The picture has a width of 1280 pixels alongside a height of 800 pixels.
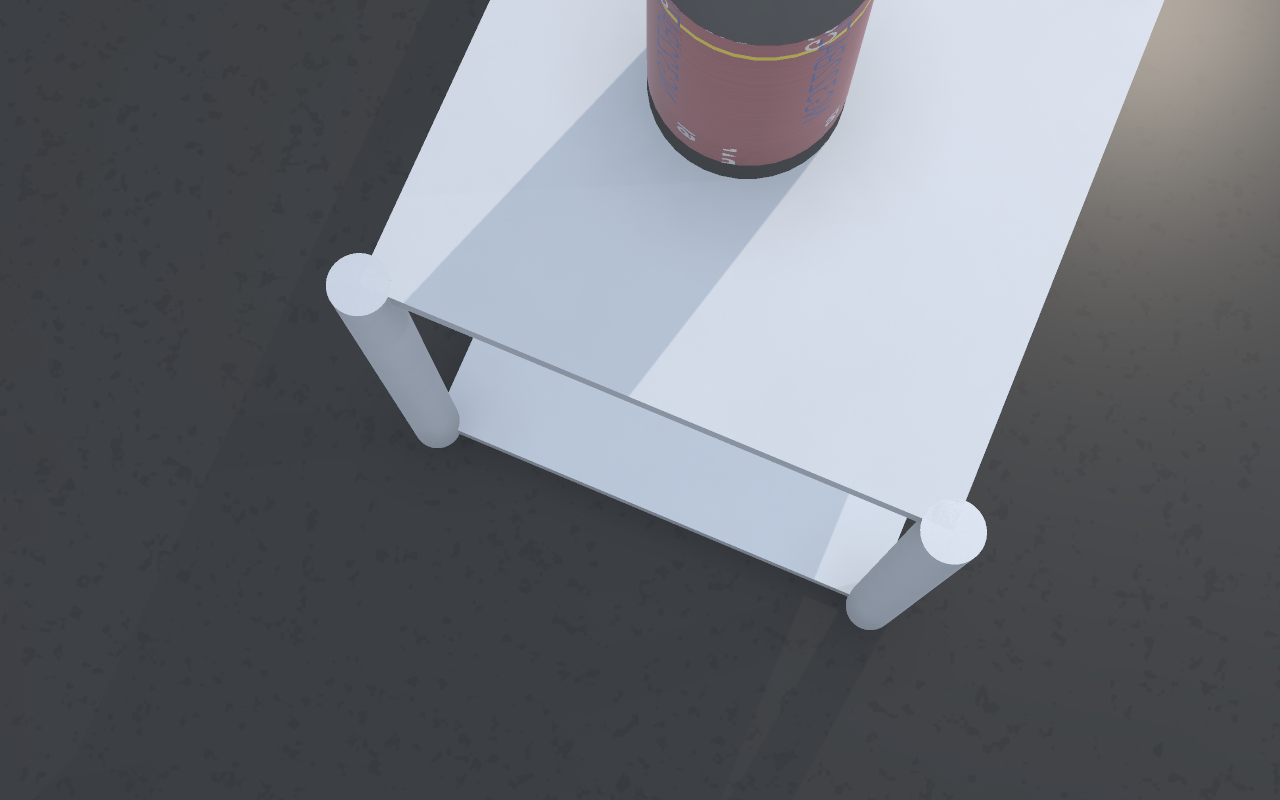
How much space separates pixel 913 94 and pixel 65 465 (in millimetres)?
450

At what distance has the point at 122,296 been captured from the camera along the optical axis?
0.951 m

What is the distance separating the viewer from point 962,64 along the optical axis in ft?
2.287

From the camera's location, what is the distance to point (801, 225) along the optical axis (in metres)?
0.686

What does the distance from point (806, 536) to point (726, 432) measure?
10.00 inches

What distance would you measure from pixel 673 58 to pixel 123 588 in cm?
43.9

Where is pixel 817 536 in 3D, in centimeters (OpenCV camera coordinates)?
(8.0, 6.1, 91.8)

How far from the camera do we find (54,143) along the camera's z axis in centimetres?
96.5

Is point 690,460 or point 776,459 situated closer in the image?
point 776,459

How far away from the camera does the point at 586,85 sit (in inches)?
27.41

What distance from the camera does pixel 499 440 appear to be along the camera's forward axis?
0.927 m

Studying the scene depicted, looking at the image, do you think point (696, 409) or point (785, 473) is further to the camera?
point (785, 473)

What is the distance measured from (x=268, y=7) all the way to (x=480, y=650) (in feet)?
1.061

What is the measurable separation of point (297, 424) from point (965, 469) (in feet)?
1.235

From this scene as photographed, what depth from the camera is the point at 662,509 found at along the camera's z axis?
920 millimetres

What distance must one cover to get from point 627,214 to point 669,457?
254 millimetres

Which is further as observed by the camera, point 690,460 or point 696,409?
point 690,460

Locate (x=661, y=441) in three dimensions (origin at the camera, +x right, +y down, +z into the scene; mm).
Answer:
(10, 19, 926)

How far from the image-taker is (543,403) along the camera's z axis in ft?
3.051

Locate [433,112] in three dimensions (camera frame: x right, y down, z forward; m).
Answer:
(-0.098, -0.136, 0.967)

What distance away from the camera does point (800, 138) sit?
2.162 ft
